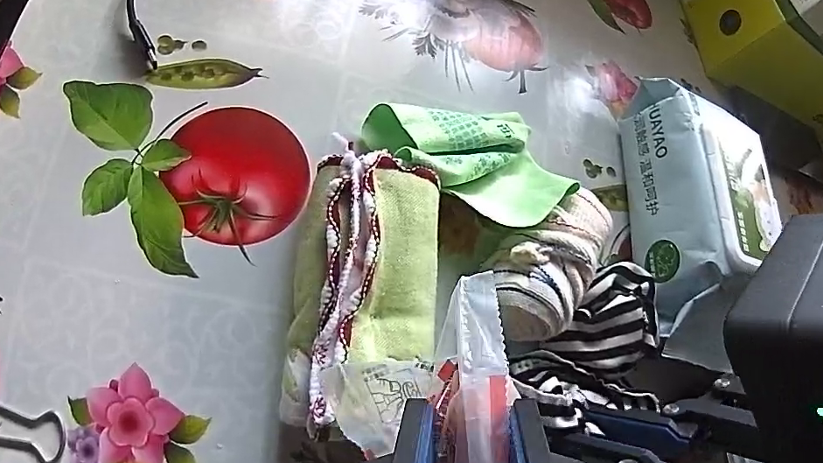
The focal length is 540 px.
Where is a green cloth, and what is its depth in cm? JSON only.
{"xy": [479, 156], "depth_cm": 25.8}
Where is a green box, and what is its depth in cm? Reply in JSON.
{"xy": [776, 29], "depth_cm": 35.8}
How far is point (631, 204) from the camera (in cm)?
31.4
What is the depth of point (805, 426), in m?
0.108
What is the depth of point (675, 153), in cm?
28.8
